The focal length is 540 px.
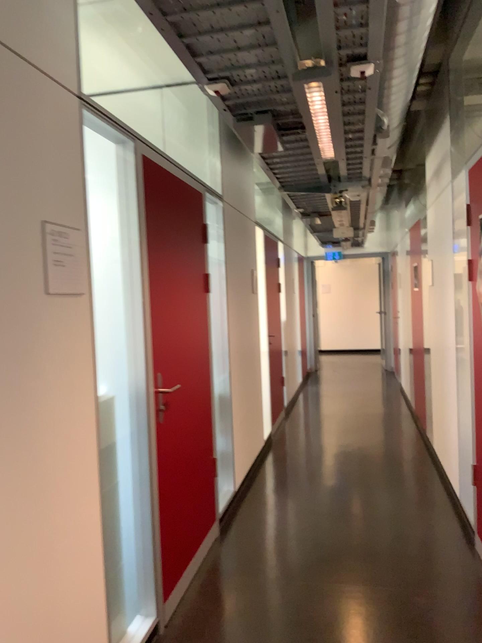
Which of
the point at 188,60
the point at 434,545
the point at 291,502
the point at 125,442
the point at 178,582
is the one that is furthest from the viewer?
the point at 291,502

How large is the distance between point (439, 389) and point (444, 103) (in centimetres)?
202

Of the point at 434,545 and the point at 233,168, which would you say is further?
the point at 233,168

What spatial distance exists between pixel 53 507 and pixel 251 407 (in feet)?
9.73

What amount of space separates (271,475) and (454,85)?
3.08m

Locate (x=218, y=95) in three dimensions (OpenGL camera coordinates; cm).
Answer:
(-10, 96, -230)

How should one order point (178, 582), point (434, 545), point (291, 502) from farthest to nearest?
point (291, 502) > point (434, 545) > point (178, 582)

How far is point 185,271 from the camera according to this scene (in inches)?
116

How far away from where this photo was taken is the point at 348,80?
2150mm

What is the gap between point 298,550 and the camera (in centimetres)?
306

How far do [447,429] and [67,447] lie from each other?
2.97 metres

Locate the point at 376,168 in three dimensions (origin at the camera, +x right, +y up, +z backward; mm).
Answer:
(926, 1041, -3705)

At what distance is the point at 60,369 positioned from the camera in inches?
64.4

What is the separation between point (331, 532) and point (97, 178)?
242 centimetres

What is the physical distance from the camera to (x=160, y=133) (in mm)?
3785

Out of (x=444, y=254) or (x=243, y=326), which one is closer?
(x=444, y=254)

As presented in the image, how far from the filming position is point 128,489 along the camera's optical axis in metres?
2.29

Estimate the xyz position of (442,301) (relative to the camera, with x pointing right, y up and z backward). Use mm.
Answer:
(1455, 132, -3920)

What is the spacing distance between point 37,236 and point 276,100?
1320mm

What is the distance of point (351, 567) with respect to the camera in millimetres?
2840

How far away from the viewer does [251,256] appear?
15.2ft

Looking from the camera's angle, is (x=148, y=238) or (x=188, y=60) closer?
(x=188, y=60)

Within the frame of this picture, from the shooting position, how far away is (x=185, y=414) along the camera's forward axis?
2891 mm
